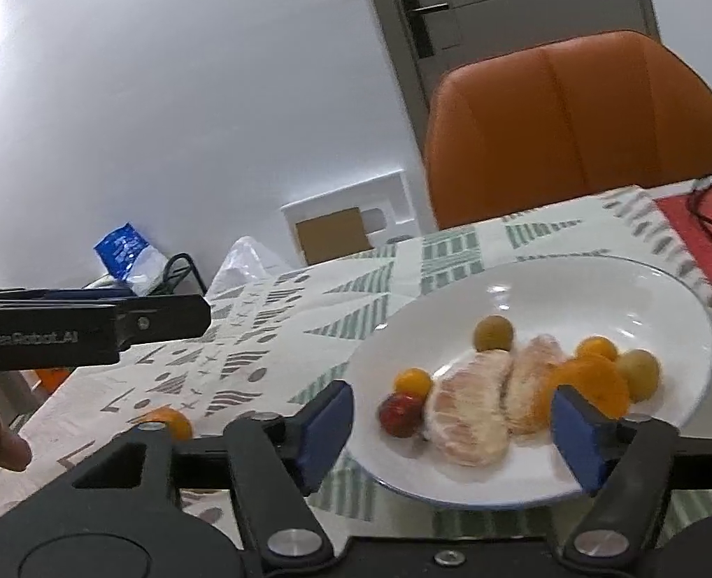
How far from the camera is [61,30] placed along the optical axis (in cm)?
173.7

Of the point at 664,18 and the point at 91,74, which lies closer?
the point at 664,18

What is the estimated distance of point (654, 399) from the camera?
218 mm

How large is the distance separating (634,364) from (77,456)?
431mm

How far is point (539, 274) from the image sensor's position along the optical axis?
0.331 metres

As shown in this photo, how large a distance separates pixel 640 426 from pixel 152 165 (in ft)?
6.901

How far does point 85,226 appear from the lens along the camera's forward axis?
6.951ft

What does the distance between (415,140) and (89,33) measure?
4.604 ft

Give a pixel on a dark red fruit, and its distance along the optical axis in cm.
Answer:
(400,413), 27.2 cm

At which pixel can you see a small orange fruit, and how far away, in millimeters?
(414, 381), 294 millimeters

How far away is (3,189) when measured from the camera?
7.015ft

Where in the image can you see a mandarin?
(596,384)

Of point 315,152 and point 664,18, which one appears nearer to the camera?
point 664,18

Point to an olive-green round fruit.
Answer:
(494, 333)

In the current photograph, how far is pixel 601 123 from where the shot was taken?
0.710m

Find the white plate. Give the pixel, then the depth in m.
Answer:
(666,310), 0.250 m

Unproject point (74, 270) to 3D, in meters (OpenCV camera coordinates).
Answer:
(-1.356, -0.075, 2.238)

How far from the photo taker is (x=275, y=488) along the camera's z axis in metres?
0.074

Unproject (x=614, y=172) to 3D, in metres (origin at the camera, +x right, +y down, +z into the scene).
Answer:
(0.395, -0.181, 0.722)

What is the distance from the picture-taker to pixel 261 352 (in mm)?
437

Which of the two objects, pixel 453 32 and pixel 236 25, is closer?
pixel 453 32

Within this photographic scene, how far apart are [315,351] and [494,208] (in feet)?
1.351
